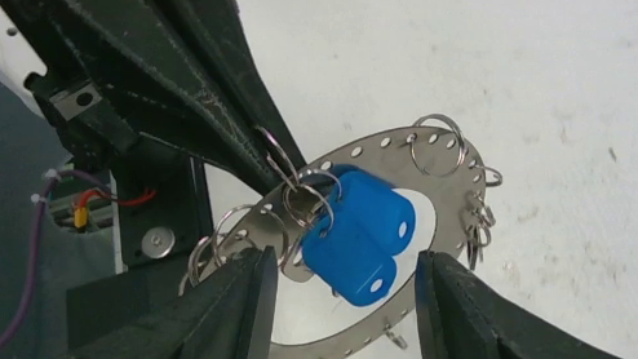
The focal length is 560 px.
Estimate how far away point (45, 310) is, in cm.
47.3
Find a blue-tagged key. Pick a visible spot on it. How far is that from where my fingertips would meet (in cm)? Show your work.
Where the fingertips would meet: at (343, 263), depth ≈ 14.9 cm
Blue-tagged key: at (357, 236), depth ≈ 17.1 cm
Ahead = object depth - fingertip depth = 17.1 - 14.9 = 2.2 cm
Right of the fingertips ≈ 0.4 cm
Down from the fingertips ≈ -0.5 cm
Straight-line distance = sqrt(ahead^2 + right^2 + down^2) = sqrt(2.2^2 + 0.4^2 + (-0.5)^2) = 2.3 cm
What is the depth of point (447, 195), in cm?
20.6
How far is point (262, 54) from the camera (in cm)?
57.5
